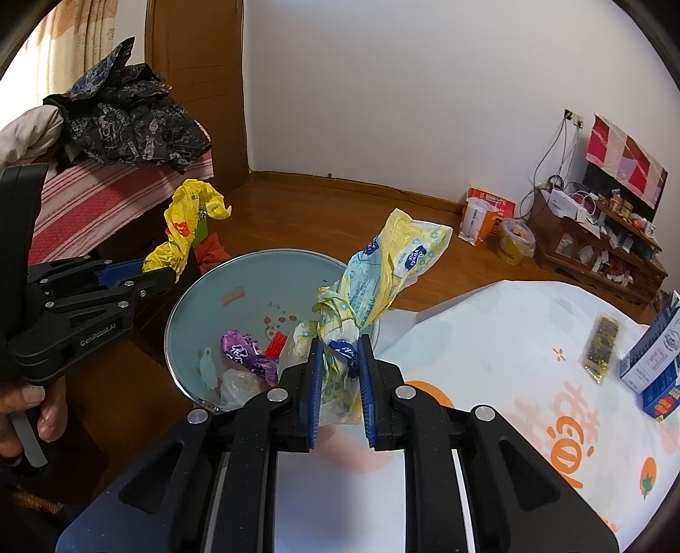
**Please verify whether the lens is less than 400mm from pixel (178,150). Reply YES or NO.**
NO

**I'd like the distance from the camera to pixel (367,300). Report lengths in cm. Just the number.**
15

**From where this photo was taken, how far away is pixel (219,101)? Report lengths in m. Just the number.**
1.49

